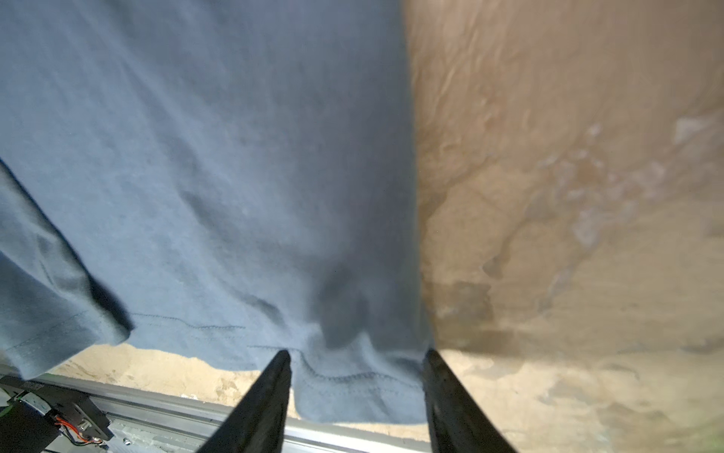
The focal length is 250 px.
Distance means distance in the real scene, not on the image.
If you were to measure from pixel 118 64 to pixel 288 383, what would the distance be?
105mm

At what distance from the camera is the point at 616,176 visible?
0.06 metres

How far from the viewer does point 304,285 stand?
0.09 metres

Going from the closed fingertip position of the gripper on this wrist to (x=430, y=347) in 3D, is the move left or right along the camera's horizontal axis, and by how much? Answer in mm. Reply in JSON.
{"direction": "right", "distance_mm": 30}

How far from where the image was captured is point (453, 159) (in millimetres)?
72

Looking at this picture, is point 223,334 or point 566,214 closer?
point 566,214

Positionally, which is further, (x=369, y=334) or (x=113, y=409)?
(x=113, y=409)

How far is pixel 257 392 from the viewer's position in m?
0.07

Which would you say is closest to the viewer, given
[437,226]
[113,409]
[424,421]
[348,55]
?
[348,55]

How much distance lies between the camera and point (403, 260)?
8.4 cm

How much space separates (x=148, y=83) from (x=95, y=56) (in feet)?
0.06

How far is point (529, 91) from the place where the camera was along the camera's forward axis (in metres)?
0.06

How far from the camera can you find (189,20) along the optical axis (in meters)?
0.06

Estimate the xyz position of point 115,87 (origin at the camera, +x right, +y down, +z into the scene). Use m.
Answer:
(-0.069, -0.037, 0.073)

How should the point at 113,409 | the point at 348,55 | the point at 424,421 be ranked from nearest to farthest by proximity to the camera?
the point at 348,55 → the point at 424,421 → the point at 113,409

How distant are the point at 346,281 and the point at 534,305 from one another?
63mm

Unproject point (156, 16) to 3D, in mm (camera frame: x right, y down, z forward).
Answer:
(-50, -49, 64)

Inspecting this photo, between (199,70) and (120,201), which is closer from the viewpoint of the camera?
(199,70)

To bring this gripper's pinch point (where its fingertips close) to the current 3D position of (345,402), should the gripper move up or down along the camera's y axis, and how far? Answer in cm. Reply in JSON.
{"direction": "down", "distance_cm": 2.4}

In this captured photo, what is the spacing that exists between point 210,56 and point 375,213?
58 millimetres

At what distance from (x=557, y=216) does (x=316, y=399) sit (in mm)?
118

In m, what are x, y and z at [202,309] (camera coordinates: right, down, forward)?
(-0.073, 0.038, 0.120)

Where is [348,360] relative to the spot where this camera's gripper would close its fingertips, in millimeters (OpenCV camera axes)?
(-3, 1, 9)

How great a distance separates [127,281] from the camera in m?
0.13

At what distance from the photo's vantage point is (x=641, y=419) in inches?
3.55

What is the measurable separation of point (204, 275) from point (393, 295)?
0.08 m

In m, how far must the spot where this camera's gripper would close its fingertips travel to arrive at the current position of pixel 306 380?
0.04
